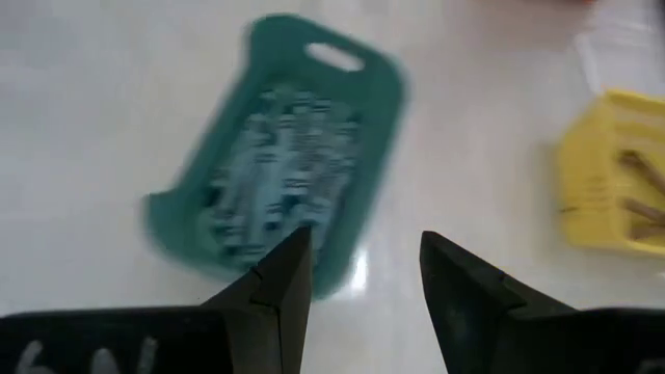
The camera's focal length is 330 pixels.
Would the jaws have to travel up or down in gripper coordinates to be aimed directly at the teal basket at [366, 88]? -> For pointing at the teal basket at [366, 88], the required vertical shift in the gripper's own frame is up.
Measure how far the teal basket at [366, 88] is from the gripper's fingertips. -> The separation between the fingertips and the teal basket at [366, 88] measures 0.15m.
